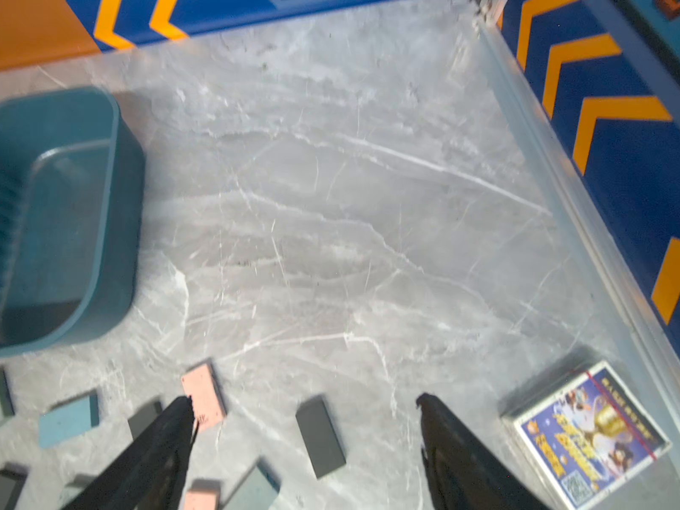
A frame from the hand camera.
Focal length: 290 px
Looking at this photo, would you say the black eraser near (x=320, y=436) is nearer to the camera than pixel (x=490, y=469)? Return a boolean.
False

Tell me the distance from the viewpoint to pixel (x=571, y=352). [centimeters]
27.0 cm

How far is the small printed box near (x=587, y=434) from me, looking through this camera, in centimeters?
23.3 cm

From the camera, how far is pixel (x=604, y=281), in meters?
0.300 m

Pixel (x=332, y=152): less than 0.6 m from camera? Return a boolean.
True

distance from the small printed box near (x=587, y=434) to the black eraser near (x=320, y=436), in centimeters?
19.5 cm

